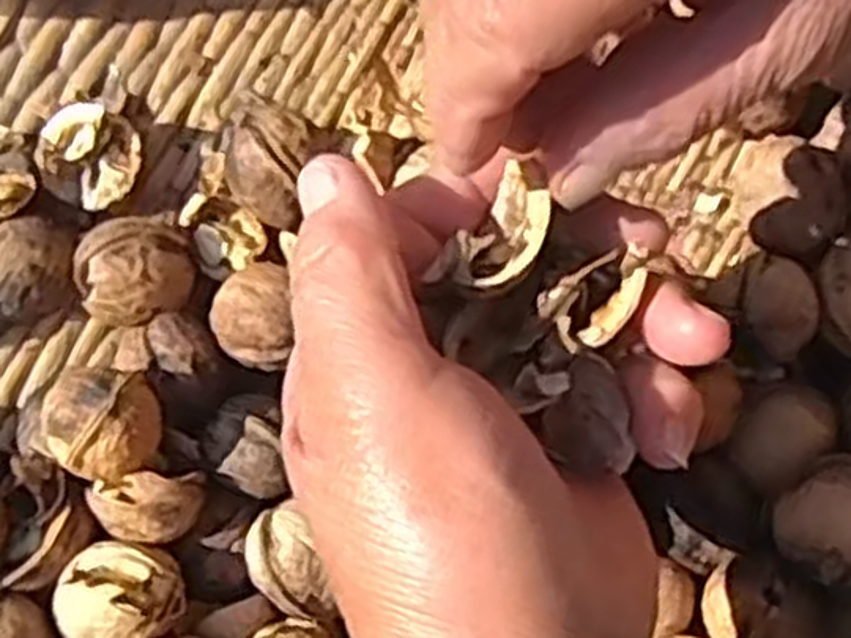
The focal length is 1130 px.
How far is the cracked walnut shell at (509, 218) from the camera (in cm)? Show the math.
Edge pixels: (534, 164), (458, 288)
True span ≈ 3.1 cm
Apparent span = sqrt((534 - 458)^2 + (288 - 164)^2) = 145 px
Distance = focal length * true span / apparent span = 1130 * 3.1 / 145 = 24.2 cm
